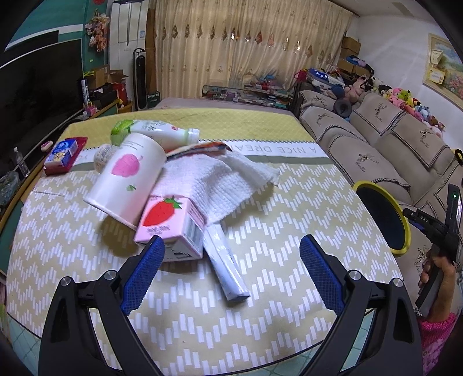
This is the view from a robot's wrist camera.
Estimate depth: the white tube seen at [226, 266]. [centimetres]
Roughly 13.6 centimetres from the viewpoint.
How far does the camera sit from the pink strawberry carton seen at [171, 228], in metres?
0.128 metres, roughly.
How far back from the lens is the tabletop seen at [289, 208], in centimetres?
23.0 centimetres, roughly.
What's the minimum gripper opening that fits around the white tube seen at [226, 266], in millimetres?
roughly 20 millimetres
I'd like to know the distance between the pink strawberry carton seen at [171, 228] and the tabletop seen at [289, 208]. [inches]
That's roughly 6.4 inches.
